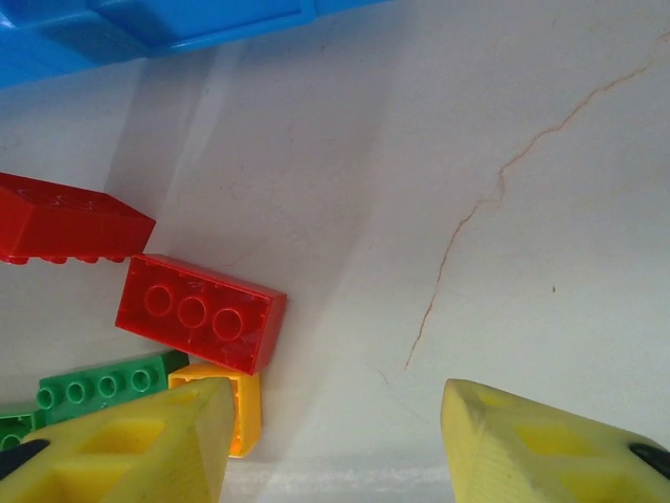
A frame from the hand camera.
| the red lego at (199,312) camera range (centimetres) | 17 |
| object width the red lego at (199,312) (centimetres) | 3 |
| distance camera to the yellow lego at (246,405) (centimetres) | 17 |
